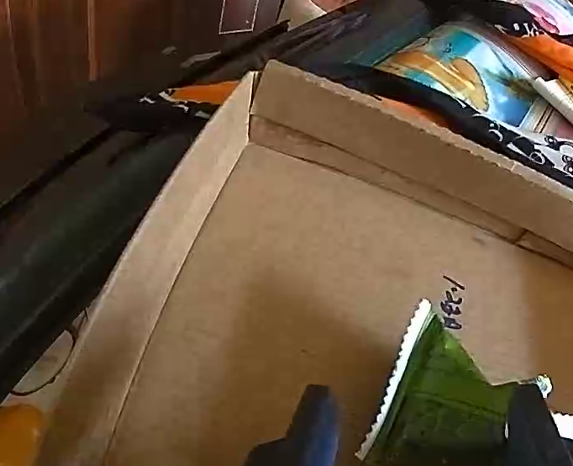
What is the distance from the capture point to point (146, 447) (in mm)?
141

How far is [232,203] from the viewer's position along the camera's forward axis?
0.645 feet

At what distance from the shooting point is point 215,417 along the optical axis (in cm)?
15.0

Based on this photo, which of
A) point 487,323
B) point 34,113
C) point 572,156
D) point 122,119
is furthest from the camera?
point 34,113

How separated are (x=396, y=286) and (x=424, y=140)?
2.28 inches

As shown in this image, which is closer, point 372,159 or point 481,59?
point 372,159

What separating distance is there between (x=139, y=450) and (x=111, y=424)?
0.01m

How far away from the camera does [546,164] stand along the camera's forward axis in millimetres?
250

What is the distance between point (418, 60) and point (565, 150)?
4.19 inches

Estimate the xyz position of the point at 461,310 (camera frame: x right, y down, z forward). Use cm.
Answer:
(6.5, 2.9, 18.5)

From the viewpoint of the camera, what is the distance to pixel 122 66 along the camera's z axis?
109.1 cm

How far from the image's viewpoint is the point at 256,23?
4.530 ft

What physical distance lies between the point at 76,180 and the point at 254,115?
0.262 feet

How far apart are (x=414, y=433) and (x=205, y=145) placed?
0.365ft

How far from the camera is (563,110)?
11.77 inches

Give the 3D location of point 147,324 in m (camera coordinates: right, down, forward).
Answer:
(-0.045, 0.027, 0.157)

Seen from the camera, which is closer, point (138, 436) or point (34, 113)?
point (138, 436)

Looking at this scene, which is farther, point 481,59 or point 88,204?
point 481,59

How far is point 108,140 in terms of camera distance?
0.757 feet

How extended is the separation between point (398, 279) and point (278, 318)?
4.9cm

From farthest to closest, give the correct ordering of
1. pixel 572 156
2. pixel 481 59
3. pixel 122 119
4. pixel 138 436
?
pixel 481 59 → pixel 572 156 → pixel 122 119 → pixel 138 436

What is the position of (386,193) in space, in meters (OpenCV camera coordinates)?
(0.042, -0.017, 0.212)

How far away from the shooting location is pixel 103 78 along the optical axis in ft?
3.48
